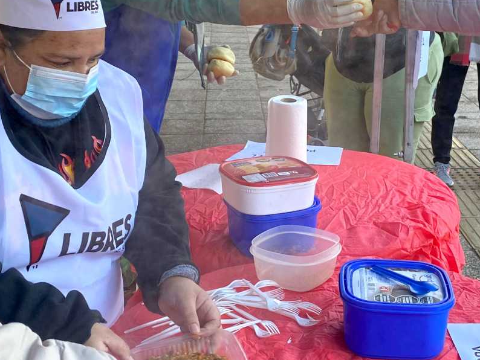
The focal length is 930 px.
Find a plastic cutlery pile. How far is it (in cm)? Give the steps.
Position in the image: (238, 309)
Edge pixels: (124, 333), (316, 304)
Apparent size = sqrt((316 - 124)^2 + (333 - 304)^2) = 194 px
Physical size: about 34.0 cm
Depth = focal length * physical size / apparent size = 930 * 34.0 / 194 = 163.0 cm
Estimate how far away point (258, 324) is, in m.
1.582
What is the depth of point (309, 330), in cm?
157.1
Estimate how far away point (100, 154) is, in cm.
151.4
